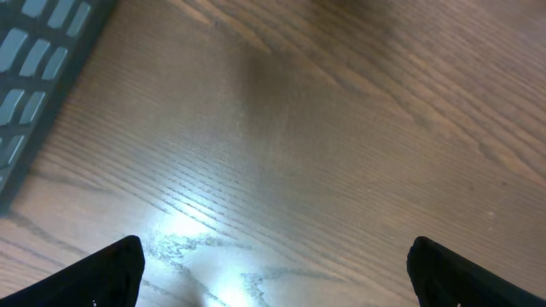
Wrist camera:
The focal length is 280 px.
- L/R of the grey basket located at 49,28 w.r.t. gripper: Left.
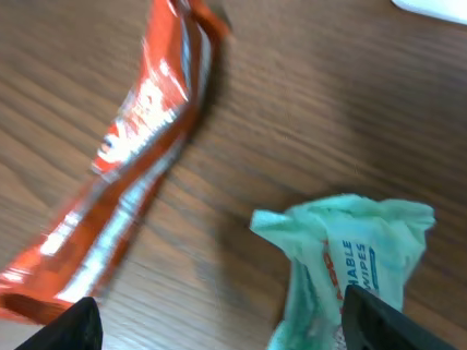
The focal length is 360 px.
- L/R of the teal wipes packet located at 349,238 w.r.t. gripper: Right.
